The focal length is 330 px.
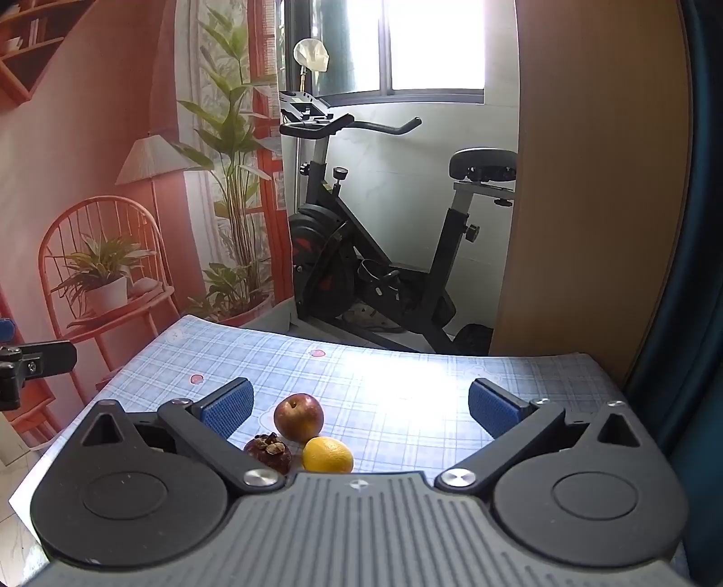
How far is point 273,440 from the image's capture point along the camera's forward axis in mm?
349

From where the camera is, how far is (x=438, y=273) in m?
1.037

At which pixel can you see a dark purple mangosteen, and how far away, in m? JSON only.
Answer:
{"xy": [268, 450], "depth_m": 0.333}

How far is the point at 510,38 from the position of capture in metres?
0.862

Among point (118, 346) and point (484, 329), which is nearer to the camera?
point (118, 346)

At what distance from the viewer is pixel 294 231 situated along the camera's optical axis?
134.0 centimetres

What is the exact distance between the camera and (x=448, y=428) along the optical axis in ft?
1.392

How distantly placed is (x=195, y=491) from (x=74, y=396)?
1067 millimetres

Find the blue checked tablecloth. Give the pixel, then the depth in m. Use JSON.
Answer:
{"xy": [407, 389], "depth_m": 0.501}

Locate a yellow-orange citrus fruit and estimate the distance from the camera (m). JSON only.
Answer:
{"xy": [326, 455], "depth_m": 0.343}

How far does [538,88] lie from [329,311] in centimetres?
115.9

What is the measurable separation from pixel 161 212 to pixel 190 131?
256 millimetres

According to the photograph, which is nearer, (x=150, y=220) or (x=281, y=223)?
(x=150, y=220)

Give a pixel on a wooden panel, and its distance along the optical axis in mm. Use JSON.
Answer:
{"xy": [588, 203], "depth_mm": 441}

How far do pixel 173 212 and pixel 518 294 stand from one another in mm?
926

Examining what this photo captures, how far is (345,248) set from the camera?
123.9 centimetres

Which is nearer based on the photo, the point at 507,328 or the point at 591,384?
the point at 591,384

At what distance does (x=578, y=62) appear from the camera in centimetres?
35.5

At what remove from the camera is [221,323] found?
1122 mm

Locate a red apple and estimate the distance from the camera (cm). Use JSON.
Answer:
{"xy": [298, 416], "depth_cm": 38.8}

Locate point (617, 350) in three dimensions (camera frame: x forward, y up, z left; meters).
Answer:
(0.475, -0.100, -0.473)

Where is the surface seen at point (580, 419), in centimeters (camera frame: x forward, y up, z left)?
(7.1, -3.3, -5.9)
